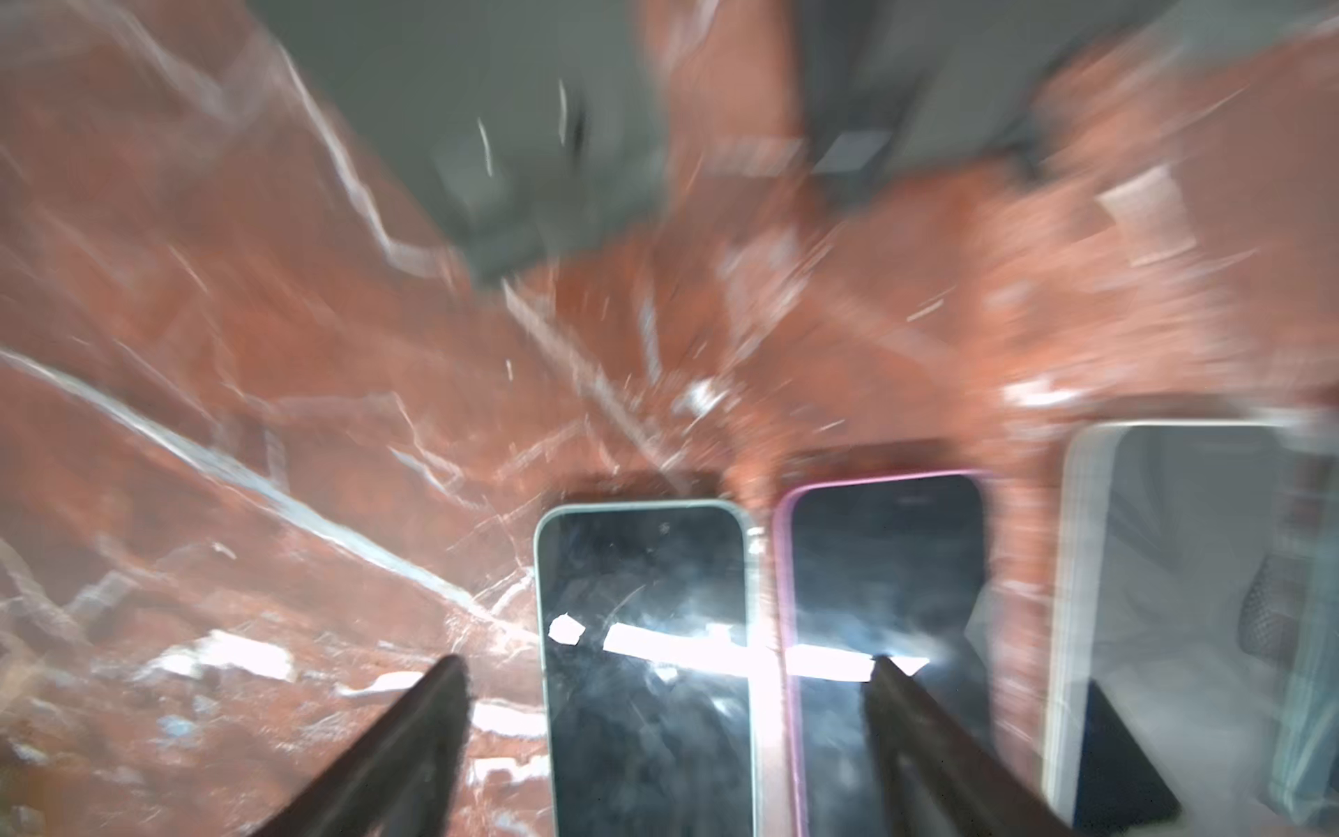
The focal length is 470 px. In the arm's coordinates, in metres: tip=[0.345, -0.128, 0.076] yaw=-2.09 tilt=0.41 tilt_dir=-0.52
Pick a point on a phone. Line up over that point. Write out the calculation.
Phone: pixel (648, 570)
Where the gripper would land: (663, 566)
Gap right in the picture ≈ -0.005 m
Gap up in the picture ≈ -0.002 m
Picture right, in the arm's axes = (cos(yaw), sin(yaw)) = (cos(-2.09), sin(-2.09)) = (-0.496, -0.868)
Picture up, in the arm's axes = (-sin(yaw), cos(yaw)) = (0.868, -0.496)
Move = gap right × picture right + gap up × picture up = -0.005 × (-0.496, -0.868) + (-0.002) × (0.868, -0.496) = (0.001, 0.005) m
New position = tip + move = (0.345, -0.128) + (0.001, 0.005) = (0.346, -0.123) m
Distance to move = √(0.001² + 0.005²) = 0.005 m
Already lined up (within 0.02 m)? 0.005 < 0.02, so yes
